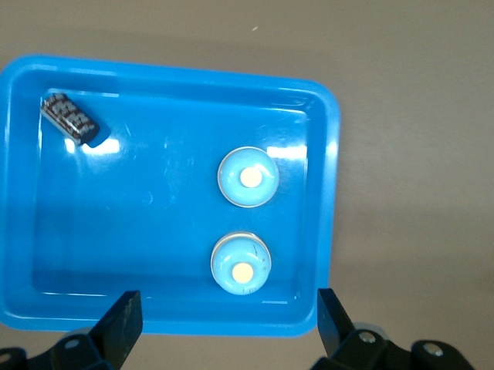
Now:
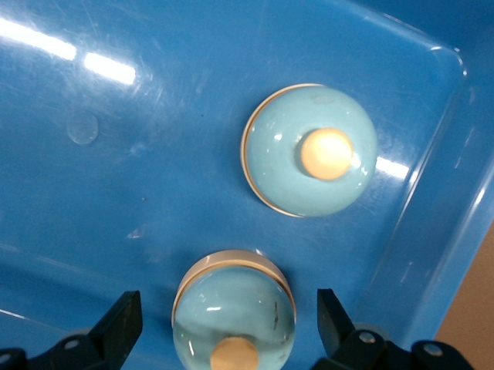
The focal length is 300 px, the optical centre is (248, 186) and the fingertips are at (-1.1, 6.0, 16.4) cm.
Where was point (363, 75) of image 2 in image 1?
[263, 134]
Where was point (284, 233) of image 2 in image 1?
[252, 217]
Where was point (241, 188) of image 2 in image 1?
[225, 202]
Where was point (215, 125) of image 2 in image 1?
[204, 177]
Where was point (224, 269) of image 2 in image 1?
[229, 240]
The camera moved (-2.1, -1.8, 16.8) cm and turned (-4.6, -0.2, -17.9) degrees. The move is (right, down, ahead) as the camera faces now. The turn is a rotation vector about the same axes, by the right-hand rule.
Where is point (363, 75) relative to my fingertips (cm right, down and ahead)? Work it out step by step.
In image 1: (263, 134)
Lens distortion: small
Corrected for the turn = (263, 134) rotated by (4.6, 0.2, 17.9) degrees = (284, 117)
Parallax in x = 284 - 363 = -79 px
Pixels from centre = 284 - 248 = 36 px
Depth = (focal length * move right - pixels from centre * move ahead) / parallax = (300 * (-2.1) - 36 * 16.8) / (-79) = (-630 - 604.8) / (-79) = -1234.8 / (-79) = 15.6 cm
Right of the camera = (x - centre x) * depth / focal length = (363 - 248) * 15.6 / 300 = 6.0 cm
Down from the camera = (y - centre y) * depth / focal length = (75 - 186) * 15.6 / 300 = -5.8 cm
Offset = (right, down, depth) - fingertips = (6.0, -5.8, 15.6) - (-1.1, 6.0, 16.4) = (7.1, -11.8, -0.8) cm
Between the fingers? no
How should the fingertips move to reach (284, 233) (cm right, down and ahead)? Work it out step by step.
In image 1: (252, 217)
Lens distortion: small
Corrected for the turn = (252, 217) rotated by (4.6, 0.2, 17.9) degrees = (247, 193)
Parallax in y = 193 - 233 = -40 px
Pixels from centre = 193 - 186 = 7 px
Depth = (focal length * move down - pixels from centre * move ahead) / parallax = (300 * (-1.8) - 7 * 16.8) / (-40) = (-540 - 117.6) / (-40) = -657.6 / (-40) = 16.4 cm
Right of the camera = (x - centre x) * depth / focal length = (284 - 248) * 16.4 / 300 = 2.0 cm
Down from the camera = (y - centre y) * depth / focal length = (233 - 186) * 16.4 / 300 = 2.6 cm
Offset = (right, down, depth) - fingertips = (2.0, 2.6, 16.4) - (-1.1, 6.0, 16.4) = (3.1, -3.4, 0.0) cm
Between the fingers? no
